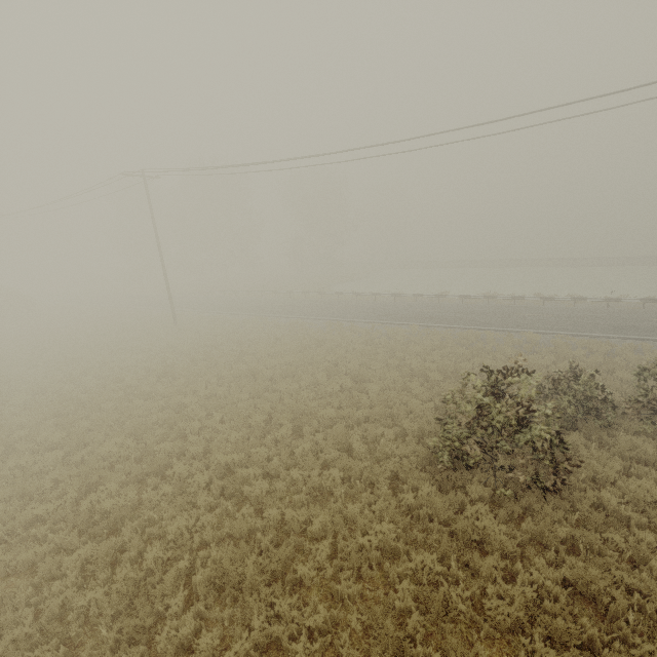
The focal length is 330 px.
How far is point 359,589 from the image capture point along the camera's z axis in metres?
6.44

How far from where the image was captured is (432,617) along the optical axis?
6062mm

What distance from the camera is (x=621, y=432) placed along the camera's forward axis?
33.2ft

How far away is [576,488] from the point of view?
8531mm

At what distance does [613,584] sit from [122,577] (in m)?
9.45

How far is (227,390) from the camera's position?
1550cm

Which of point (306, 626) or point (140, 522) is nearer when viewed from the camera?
point (306, 626)

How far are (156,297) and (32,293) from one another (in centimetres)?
3284

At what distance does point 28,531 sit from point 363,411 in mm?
9857

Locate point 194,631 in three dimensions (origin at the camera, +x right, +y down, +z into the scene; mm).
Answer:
(-2444, 5533, 5992)

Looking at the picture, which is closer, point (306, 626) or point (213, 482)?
point (306, 626)

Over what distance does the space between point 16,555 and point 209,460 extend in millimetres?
4601

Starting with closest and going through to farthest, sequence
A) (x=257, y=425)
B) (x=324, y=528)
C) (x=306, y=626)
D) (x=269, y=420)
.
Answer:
(x=306, y=626)
(x=324, y=528)
(x=257, y=425)
(x=269, y=420)

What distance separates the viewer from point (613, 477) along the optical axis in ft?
27.5

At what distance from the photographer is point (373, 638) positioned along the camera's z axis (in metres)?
5.77

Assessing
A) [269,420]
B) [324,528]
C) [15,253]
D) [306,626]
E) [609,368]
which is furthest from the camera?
[15,253]

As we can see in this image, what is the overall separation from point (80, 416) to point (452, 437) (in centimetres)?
1465

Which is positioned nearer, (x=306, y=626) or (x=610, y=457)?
(x=306, y=626)

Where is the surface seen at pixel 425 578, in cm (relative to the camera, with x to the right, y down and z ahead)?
(186, 479, 630)

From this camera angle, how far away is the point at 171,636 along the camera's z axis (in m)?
5.90

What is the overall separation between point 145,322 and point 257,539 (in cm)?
2670
